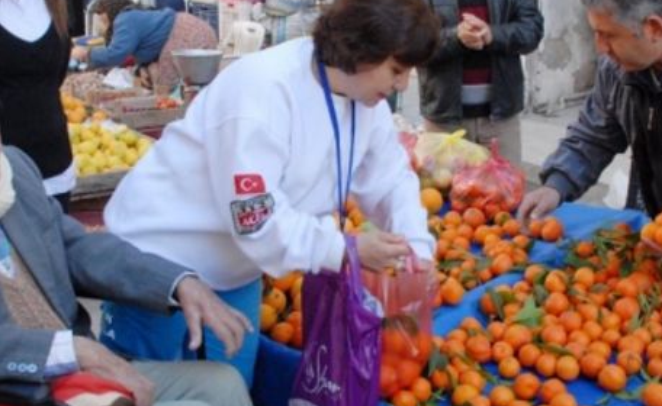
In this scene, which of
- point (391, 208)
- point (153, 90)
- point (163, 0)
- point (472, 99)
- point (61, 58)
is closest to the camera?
point (391, 208)

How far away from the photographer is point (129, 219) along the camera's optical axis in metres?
2.44

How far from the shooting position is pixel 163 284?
7.30ft

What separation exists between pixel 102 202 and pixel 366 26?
2854 mm

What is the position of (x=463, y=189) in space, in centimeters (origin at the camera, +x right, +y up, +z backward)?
(46, 5, -331)

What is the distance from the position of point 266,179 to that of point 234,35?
530 cm

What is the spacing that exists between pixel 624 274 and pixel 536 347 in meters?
0.50

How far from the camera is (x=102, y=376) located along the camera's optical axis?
1966 mm

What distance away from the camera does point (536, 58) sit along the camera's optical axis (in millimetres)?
7644

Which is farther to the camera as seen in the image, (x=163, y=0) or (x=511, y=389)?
(x=163, y=0)

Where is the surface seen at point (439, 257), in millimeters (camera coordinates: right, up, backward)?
(330, -166, -2891)

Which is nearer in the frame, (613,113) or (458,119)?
(613,113)

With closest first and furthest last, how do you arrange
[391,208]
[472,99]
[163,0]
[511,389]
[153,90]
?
1. [511,389]
2. [391,208]
3. [472,99]
4. [153,90]
5. [163,0]

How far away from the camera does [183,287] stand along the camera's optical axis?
2.22 meters

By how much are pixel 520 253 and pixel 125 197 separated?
118 cm

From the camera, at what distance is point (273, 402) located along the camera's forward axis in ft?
8.43

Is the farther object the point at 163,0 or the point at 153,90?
the point at 163,0

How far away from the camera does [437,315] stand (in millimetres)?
2583

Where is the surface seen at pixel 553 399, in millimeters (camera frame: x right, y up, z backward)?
(491, -433, -2081)

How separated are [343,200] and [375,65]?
0.40 meters

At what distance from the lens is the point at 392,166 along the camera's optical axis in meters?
2.54

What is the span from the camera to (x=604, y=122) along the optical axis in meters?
2.98

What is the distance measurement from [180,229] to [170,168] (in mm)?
154
